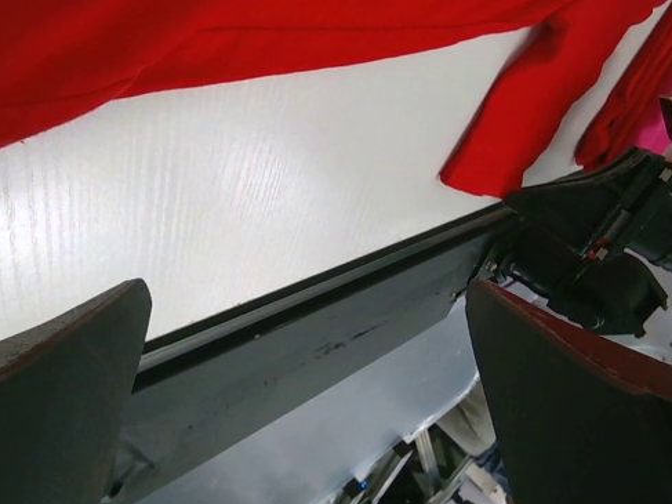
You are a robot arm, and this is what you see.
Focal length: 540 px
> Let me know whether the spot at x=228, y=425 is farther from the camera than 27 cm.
Yes
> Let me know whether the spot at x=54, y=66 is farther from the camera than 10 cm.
Yes
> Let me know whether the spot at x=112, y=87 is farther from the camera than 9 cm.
Yes
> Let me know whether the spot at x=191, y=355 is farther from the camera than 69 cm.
No
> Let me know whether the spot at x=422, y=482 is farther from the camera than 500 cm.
No
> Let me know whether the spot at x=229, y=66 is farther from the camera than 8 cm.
Yes
